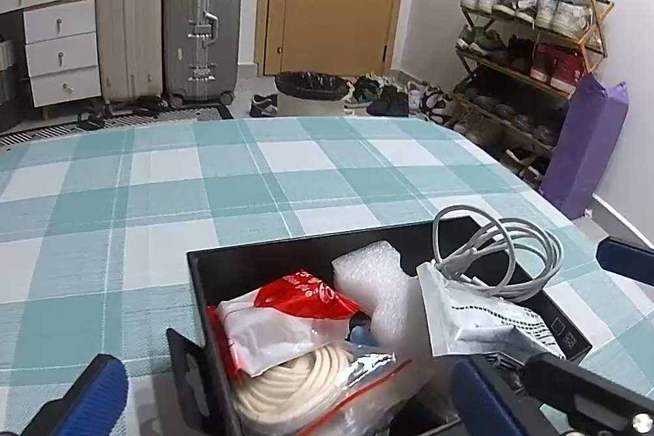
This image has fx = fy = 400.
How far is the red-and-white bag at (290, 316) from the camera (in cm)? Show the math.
True size ~ 5.4 cm
Opposite edges: (228, 343), (343, 295)
Size in pixels = sqrt((343 - 228)**2 + (343 - 295)**2) = 125 px
Distance = focal length * true size / size in pixels = 400 * 5.4 / 125 = 17.3 cm
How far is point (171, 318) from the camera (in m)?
0.24
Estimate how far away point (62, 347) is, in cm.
21.4
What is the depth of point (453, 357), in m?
0.14
